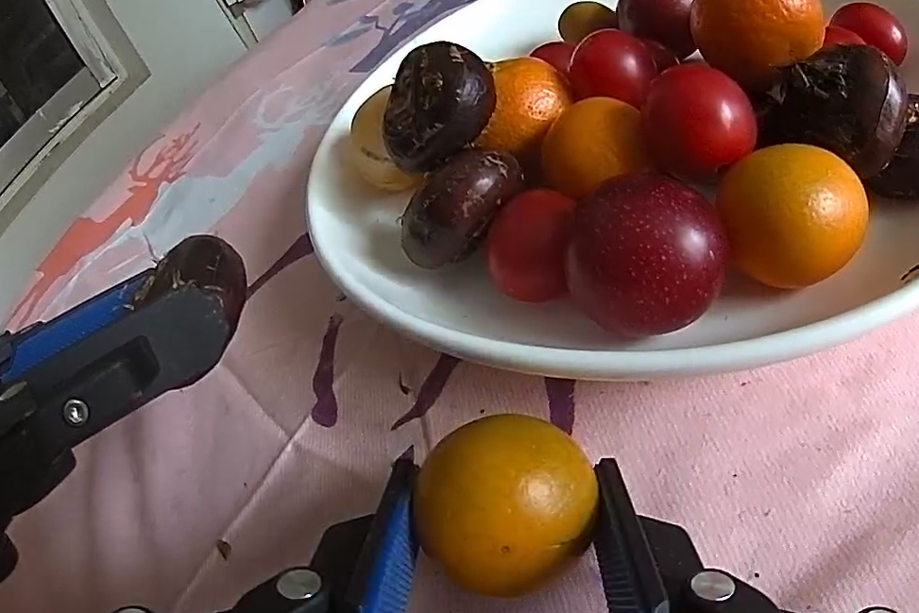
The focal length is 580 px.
In image coordinates, must the small orange citrus move up or down to reach the chestnut?
up
To reach the small orange citrus, does the chestnut need to go left or right, judging by the image?
right
Hey, can you tell me if the small orange citrus is wider than 8.1cm? Write 1 for yes and 0 for no.
0
